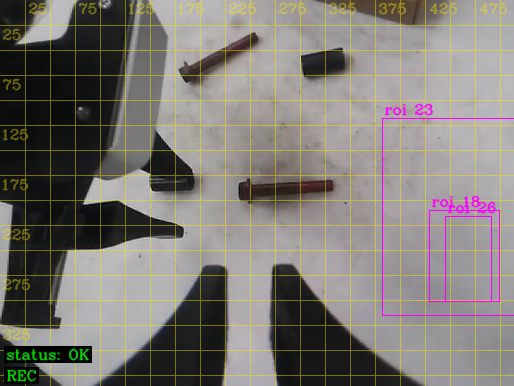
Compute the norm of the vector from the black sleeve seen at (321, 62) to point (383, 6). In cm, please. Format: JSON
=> {"value_cm": 6.1}
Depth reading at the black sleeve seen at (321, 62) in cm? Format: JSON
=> {"value_cm": 34.3}
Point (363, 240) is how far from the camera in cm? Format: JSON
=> {"value_cm": 32.9}
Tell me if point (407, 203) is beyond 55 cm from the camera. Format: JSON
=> {"value": false}
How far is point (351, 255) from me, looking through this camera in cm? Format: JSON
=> {"value_cm": 32.9}
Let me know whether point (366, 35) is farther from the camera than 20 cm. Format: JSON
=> {"value": true}
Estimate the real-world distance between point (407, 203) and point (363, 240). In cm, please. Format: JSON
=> {"value_cm": 4.3}
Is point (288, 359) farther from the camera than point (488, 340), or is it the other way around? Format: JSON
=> {"value": "point (488, 340)"}
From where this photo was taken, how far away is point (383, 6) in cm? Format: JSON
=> {"value_cm": 33.0}
